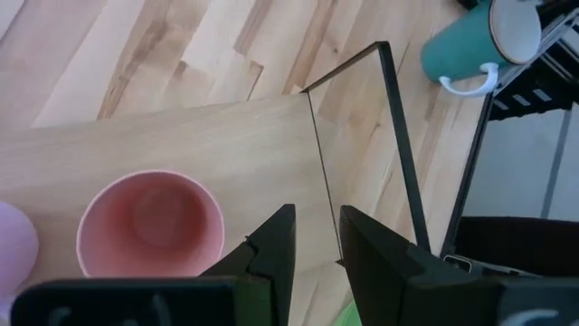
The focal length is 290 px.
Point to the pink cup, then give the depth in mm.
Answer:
(148,222), 271 mm

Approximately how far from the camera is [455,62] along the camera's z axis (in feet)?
1.346

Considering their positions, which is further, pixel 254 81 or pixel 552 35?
pixel 552 35

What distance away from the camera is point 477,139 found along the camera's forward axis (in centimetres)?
49.8

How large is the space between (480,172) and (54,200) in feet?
5.661

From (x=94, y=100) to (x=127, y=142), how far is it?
0.073m

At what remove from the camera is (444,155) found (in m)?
0.469

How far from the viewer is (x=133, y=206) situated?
26.2cm

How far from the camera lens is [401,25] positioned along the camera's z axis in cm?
45.1

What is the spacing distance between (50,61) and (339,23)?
0.345 meters

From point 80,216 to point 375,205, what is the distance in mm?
346

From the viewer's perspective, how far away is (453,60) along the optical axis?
41.0 centimetres

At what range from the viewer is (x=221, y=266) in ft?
0.204

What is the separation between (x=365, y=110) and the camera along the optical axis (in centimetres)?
41.8

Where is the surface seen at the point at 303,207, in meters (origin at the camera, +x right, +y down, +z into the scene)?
(0.013, 0.047, 0.328)

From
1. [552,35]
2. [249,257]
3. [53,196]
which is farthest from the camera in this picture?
[552,35]

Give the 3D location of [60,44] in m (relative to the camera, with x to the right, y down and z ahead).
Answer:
(-0.232, -0.121, 0.290)

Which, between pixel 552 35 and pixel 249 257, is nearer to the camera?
pixel 249 257
